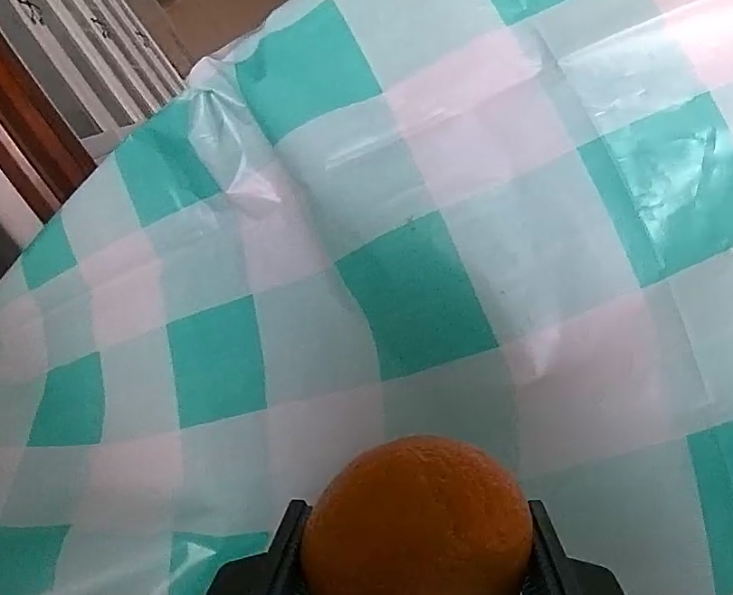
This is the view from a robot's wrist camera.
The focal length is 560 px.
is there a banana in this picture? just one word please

no

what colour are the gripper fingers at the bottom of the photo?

black

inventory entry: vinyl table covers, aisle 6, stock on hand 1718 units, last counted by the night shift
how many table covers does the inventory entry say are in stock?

the entry lists 1718 units in stock.

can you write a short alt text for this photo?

a gripper holds a round orange fruit over a shiny checked tablecloth.

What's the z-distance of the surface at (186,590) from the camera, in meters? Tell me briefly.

About 0.215 m.

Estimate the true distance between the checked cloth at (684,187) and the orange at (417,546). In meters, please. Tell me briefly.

Close to 0.153 m.

